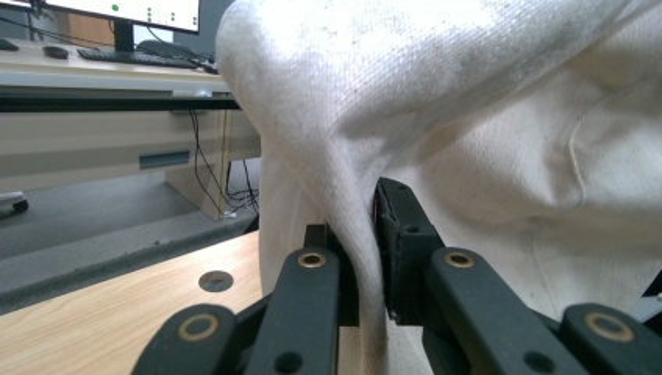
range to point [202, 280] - 0.50m
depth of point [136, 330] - 0.40m
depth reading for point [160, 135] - 1.39m
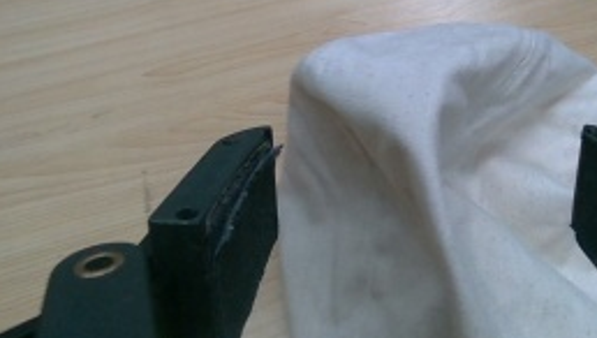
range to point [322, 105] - 0.19m
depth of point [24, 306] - 0.25m
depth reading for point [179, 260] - 0.07m
